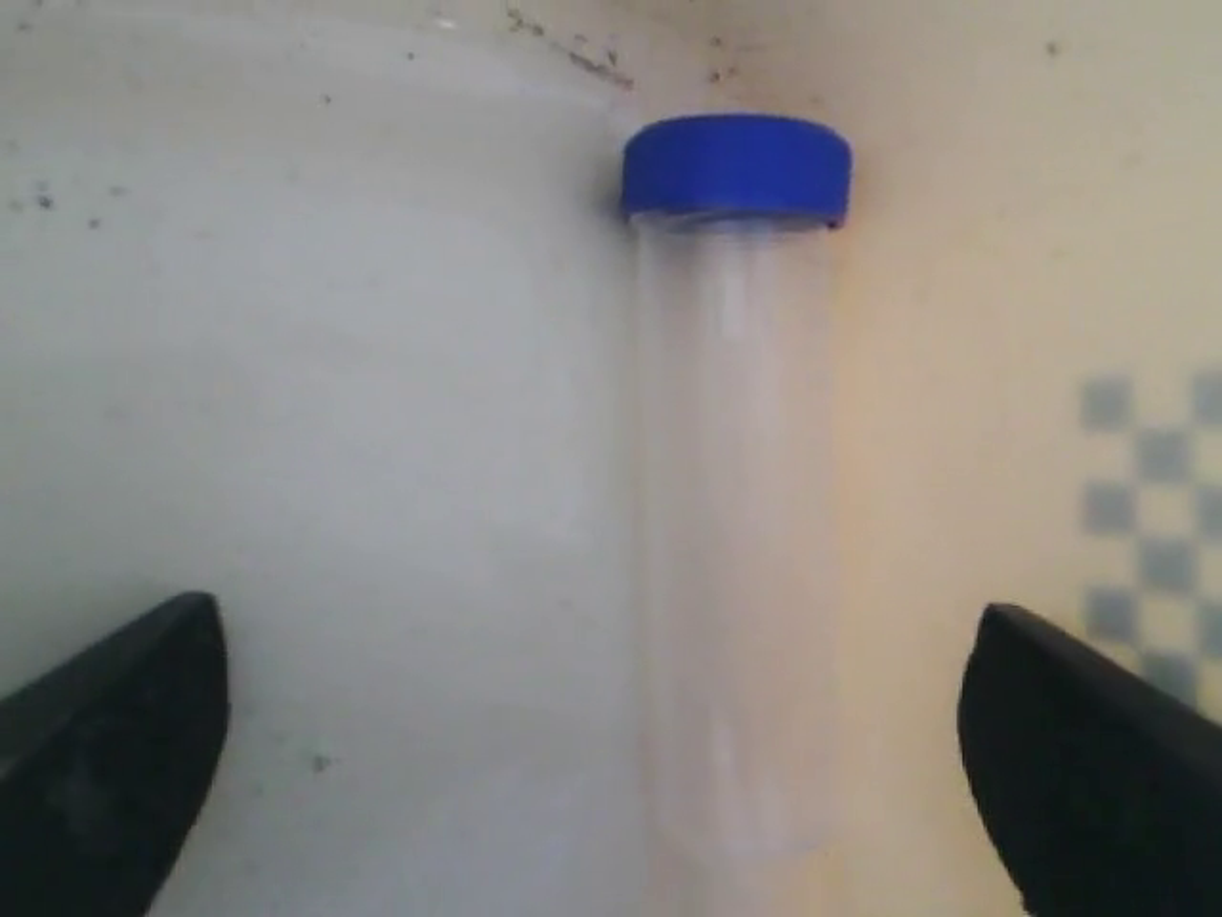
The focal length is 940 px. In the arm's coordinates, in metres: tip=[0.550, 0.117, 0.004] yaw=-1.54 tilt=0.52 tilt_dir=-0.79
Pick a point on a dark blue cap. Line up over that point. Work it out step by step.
Dark blue cap: at (728, 167)
Spot straight below the gripper: (571, 646)
Gap right in the image ~ 0.012 m
Gap up in the image ~ 0.064 m
Image right, in the arm's axes = (cos(yaw), sin(yaw)) = (cos(-1.54), sin(-1.54)) = (0.031, -1.000)
Image up, in the arm's axes = (-sin(yaw), cos(yaw)) = (1.000, 0.031)
Move = gap right * image right + gap up * image up = 0.012 * (0.031, -1.000) + 0.064 * (1.000, 0.031) = (0.064, -0.010) m
Goal = tip + move = (0.550, 0.117) + (0.064, -0.010) = (0.614, 0.107) m
Length of the move = sqrt(0.064**2 + (-0.010)**2) = 0.065 m
Already lined up (within 0.02 m)? 0.065 >= 0.02, so no
